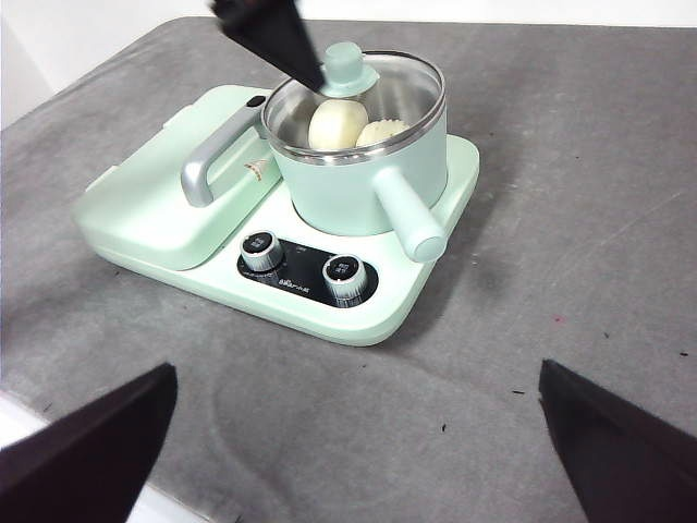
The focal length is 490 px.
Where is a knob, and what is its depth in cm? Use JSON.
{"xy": [263, 251], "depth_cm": 41.5}
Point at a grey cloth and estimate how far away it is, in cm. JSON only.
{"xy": [567, 266], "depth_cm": 43.7}
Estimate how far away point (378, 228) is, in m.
0.42
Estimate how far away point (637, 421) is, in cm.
9.0
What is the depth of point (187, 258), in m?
0.43
